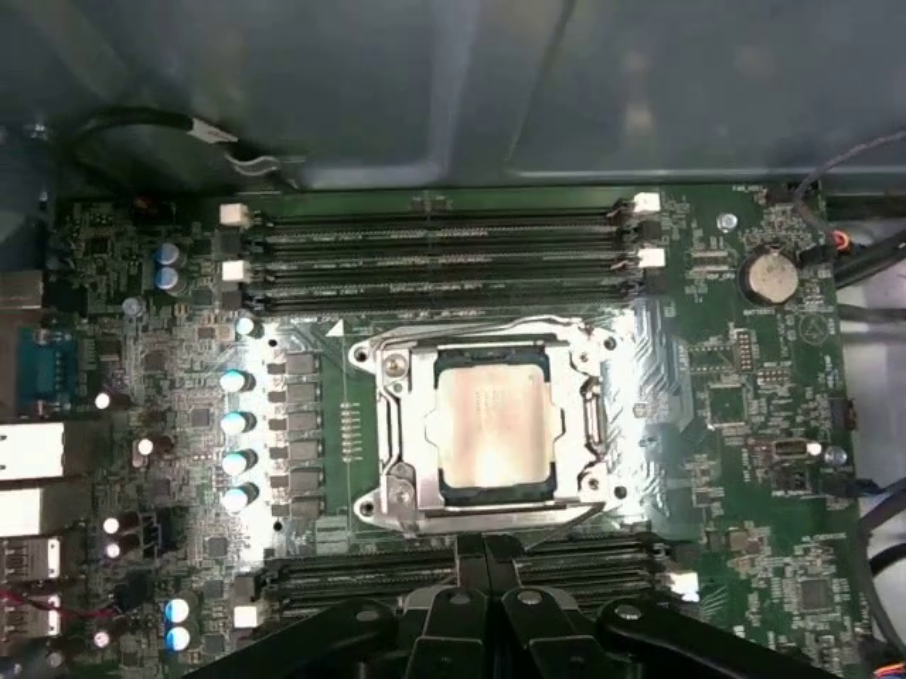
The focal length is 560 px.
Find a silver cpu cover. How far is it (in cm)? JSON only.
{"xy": [491, 410], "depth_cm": 20.2}
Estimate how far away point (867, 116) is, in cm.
17.8
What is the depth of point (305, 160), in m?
0.199
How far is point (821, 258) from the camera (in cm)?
21.5
